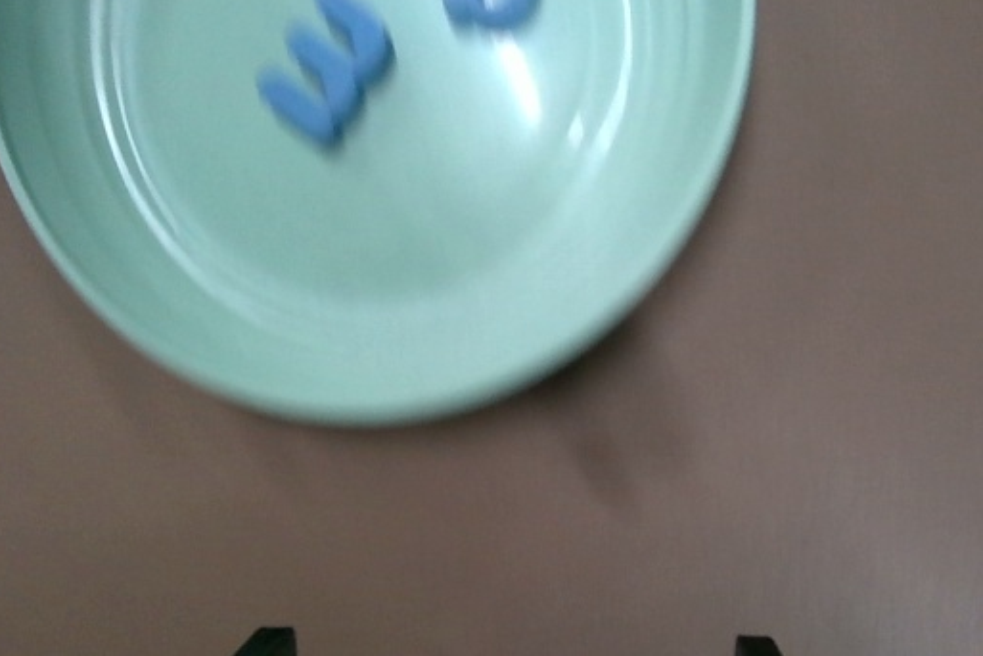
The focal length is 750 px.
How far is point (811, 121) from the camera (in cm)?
20.1
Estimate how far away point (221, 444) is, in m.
0.22
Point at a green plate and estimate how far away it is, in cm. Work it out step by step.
Position in the image: (173, 305)
Edge pixels: (4, 173), (721, 173)
Size in the image = 721 - 4 = 717 px
Actual size ~ 18.3 cm
Depth = focal length * actual size / size in the image = 750 * 18.3 / 717 = 19.1 cm
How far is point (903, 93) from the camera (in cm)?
19.8
